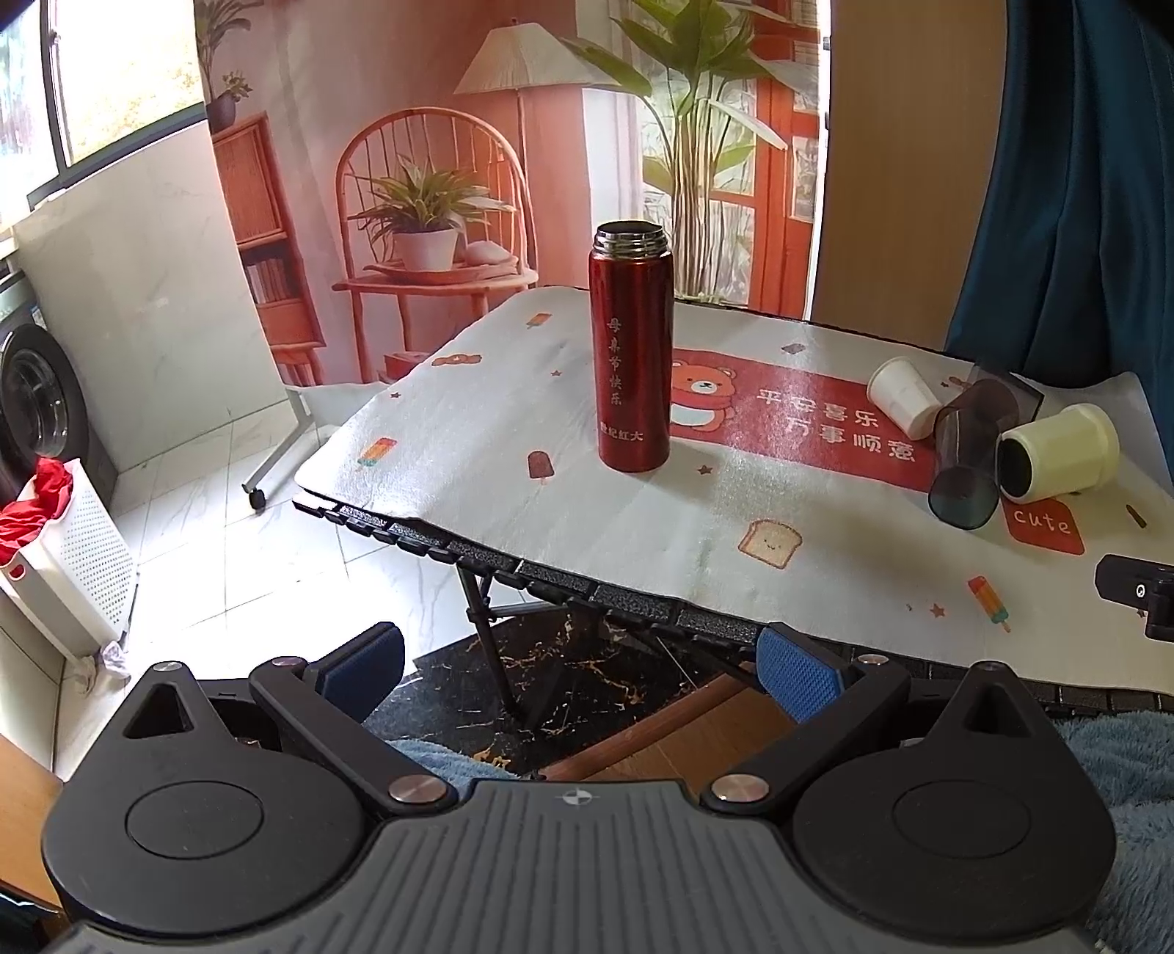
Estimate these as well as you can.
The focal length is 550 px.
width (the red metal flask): 58 mm.
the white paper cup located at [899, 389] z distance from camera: 464 mm.
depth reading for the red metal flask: 347 mm.
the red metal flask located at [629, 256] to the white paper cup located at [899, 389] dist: 306 mm.
